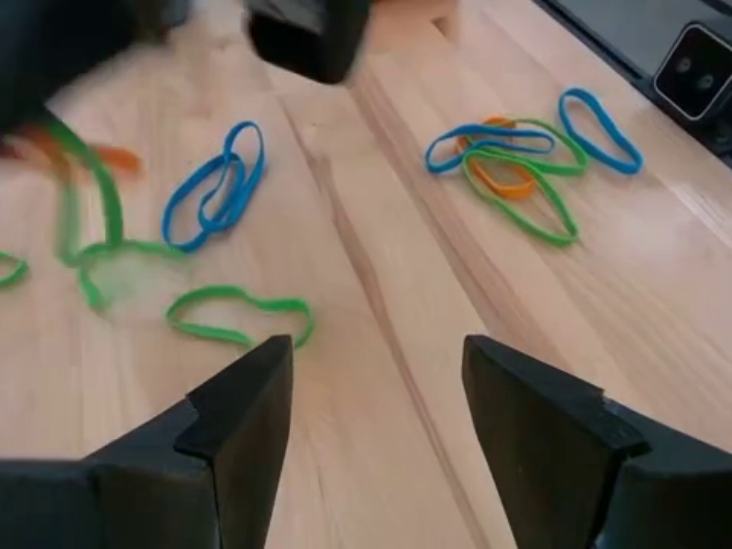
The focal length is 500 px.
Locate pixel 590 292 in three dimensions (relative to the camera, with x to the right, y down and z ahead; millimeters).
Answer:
(110, 9, 249)

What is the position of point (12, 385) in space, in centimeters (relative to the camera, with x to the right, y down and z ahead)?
(-16.4, 5.1, 21.8)

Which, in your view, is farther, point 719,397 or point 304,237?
point 304,237

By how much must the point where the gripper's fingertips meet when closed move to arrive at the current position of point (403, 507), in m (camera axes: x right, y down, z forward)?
(0.011, 0.070, 0.081)

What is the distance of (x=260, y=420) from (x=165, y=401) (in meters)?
0.161

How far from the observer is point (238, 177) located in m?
0.292

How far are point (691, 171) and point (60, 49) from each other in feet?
1.055

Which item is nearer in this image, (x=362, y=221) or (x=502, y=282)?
(x=502, y=282)

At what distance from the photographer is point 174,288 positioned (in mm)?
250

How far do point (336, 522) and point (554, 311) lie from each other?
0.139 metres

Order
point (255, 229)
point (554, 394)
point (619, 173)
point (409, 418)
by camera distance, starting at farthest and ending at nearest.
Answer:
point (619, 173) → point (255, 229) → point (409, 418) → point (554, 394)

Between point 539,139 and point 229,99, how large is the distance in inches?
8.25

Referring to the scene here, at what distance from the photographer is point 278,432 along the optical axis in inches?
3.49

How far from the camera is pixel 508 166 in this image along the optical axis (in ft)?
0.986

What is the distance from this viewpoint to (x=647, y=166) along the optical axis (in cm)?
30.1

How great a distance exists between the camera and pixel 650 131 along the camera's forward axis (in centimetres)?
32.1

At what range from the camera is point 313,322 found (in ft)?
0.779

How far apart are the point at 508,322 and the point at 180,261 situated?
0.171 metres

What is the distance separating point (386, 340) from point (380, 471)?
0.060m

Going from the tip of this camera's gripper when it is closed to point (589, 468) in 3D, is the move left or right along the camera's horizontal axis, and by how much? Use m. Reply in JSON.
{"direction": "right", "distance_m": 0.026}

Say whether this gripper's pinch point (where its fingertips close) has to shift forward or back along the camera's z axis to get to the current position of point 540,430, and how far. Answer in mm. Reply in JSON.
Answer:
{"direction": "back", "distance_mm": 33}

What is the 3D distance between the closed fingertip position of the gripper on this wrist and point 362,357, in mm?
120

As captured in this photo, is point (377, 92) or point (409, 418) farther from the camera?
point (377, 92)

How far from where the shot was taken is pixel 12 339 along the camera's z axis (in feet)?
0.760

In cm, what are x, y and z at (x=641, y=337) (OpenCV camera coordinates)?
(12.6, 2.9, 23.4)

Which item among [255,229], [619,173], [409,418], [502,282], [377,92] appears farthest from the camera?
[377,92]

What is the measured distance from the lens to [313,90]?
0.348 meters
